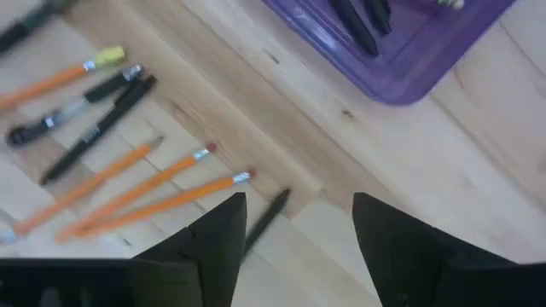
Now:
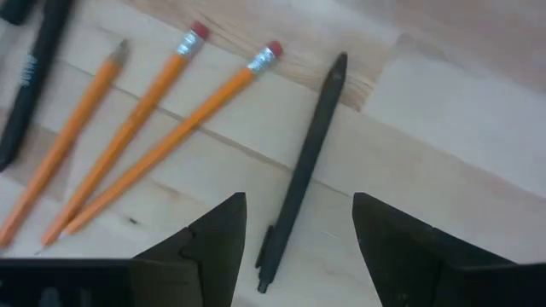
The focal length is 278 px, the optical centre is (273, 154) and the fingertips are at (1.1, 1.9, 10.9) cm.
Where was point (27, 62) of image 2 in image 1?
[92, 128]
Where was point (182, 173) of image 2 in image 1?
[172, 223]
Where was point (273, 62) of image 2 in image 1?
[248, 179]
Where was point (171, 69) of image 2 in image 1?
[186, 163]
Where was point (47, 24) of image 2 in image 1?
[114, 112]
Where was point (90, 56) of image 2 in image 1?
[134, 136]
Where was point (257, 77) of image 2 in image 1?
[237, 183]
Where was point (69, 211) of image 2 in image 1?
[82, 224]
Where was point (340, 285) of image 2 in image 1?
out of view
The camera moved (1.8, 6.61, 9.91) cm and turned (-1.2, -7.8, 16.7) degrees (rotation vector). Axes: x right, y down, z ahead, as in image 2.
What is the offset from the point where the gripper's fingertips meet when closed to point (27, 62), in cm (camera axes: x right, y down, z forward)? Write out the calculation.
Same point in image 1: (92, 128)
Lens distortion: small
Corrected for the turn = (92, 128) rotated by (1.2, 7.8, -16.7) degrees = (141, 168)
Disparity in x = 141 - 27 = 114 px
Pixels from centre = 141 - 273 = -132 px
Depth = (focal length * move right - pixels from centre * move ahead) / disparity = (278 * 1.8 - (-132) * 9.91) / 114 = (500.4 - (-1308.12)) / 114 = 1808.52 / 114 = 15.9 cm
Right of the camera = (x - centre x) * depth / focal length = (27 - 273) * 15.9 / 278 = -14.1 cm
Down from the camera = (y - centre y) * depth / focal length = (62 - 154) * 15.9 / 278 = -5.3 cm
Offset = (right, down, depth) - fingertips = (-14.1, -5.3, 15.9) - (1.1, 1.9, 10.9) = (-15.2, -7.2, 5.0) cm
Between the fingers? no
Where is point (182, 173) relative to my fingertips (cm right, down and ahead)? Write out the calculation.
Same point in image 1: (172, 223)
Lens distortion: small
Corrected for the turn = (172, 223) rotated by (1.2, 7.8, -16.7) degrees = (235, 234)
Disparity in y = 234 - 173 = 61 px
Pixels from centre = 234 - 154 = 80 px
Depth = (focal length * move down - pixels from centre * move ahead) / disparity = (278 * 6.61 - 80 * 9.91) / 61 = (1837.58 - 792.8) / 61 = 1044.78 / 61 = 17.1 cm
Right of the camera = (x - centre x) * depth / focal length = (182 - 273) * 17.1 / 278 = -5.6 cm
Down from the camera = (y - centre y) * depth / focal length = (173 - 154) * 17.1 / 278 = 1.2 cm
Offset = (right, down, depth) - fingertips = (-5.6, 1.2, 17.1) - (1.1, 1.9, 10.9) = (-6.7, -0.7, 6.2) cm
Between the fingers? no
